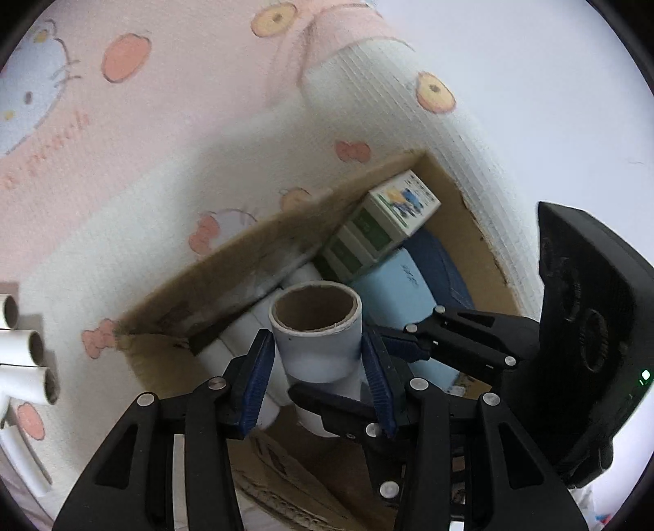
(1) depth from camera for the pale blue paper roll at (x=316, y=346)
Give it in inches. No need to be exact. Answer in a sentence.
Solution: The pale blue paper roll at (x=316, y=346) is at a depth of 4 inches.
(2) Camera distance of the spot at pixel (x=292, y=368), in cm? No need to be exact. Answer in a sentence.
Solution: From where the picture was taken, the spot at pixel (x=292, y=368) is about 12 centimeters away.
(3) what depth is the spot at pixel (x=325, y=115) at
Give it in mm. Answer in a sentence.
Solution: The distance from the camera to the spot at pixel (x=325, y=115) is 304 millimeters.
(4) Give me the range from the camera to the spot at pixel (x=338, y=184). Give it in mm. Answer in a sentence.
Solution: The spot at pixel (x=338, y=184) is at a depth of 148 millimeters.
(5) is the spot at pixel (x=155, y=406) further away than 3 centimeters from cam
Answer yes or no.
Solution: Yes
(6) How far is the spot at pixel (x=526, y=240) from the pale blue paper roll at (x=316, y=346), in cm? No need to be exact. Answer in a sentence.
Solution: In the real scene, the spot at pixel (x=526, y=240) and the pale blue paper roll at (x=316, y=346) are separated by 27 centimeters, point to point.
